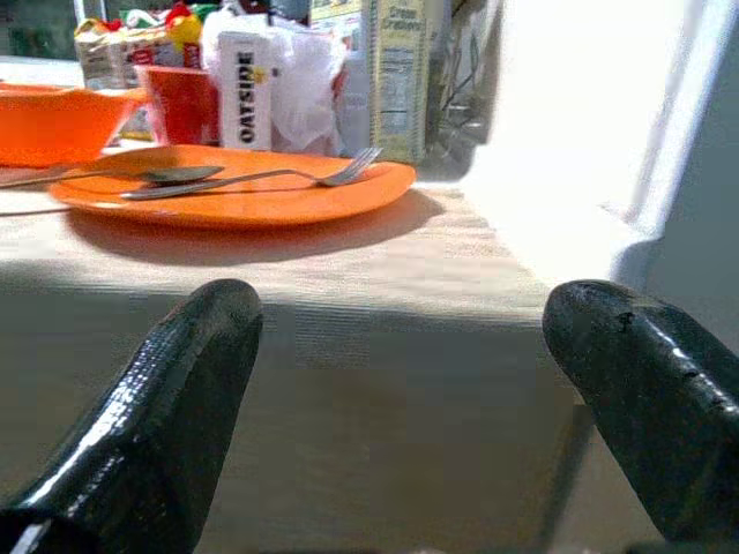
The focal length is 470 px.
The camera depth at the plate at (231, 197) is twenty-eight centimetres.
The spot at pixel (560, 236) has a depth from the camera of twenty centimetres.
Relative to the camera, the spot at pixel (679, 29) sits at a depth of fourteen centimetres.
The distance separating the spot at pixel (188, 174) and the plate at (231, 197) is roughly five centimetres.
The real-world distance between the spot at pixel (560, 236) and the spot at pixel (365, 109) is approximately thirty centimetres.
Measured from the camera, the spot at pixel (709, 75) is thirteen centimetres away.
With the spot at pixel (188, 174) set to zero depth, the spot at pixel (392, 28) sits at twelve centimetres.
Measured point to point, the spot at pixel (679, 29) and the spot at pixel (230, 54) are thirty-six centimetres apart.
